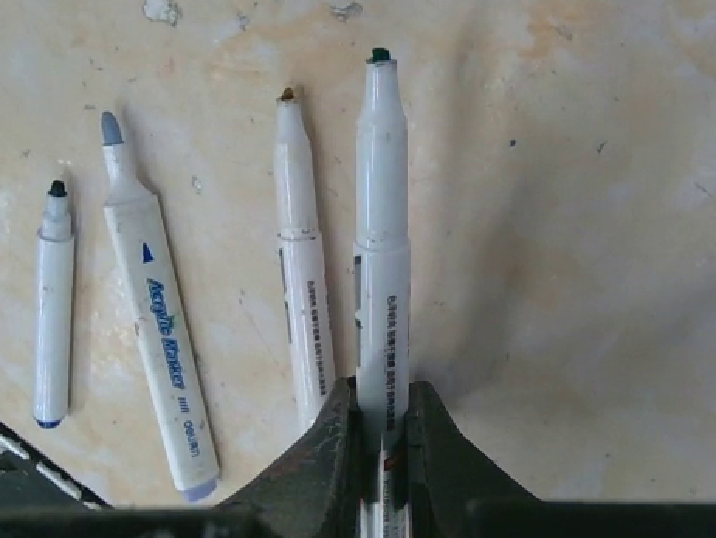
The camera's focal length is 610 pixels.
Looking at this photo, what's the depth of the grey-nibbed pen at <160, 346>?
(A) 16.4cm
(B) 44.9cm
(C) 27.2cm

A

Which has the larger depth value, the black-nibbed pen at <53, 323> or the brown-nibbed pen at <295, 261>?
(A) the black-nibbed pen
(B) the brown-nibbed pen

A

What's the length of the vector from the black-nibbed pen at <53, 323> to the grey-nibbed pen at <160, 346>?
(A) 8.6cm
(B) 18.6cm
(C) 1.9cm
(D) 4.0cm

D

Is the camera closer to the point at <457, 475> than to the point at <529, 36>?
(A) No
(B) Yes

B

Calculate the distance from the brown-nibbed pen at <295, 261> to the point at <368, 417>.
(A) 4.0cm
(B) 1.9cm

A

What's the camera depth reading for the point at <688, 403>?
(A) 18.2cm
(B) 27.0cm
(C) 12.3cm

C

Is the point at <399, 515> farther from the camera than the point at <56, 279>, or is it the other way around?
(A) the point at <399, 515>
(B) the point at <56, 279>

B

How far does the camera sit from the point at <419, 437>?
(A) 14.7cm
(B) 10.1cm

B

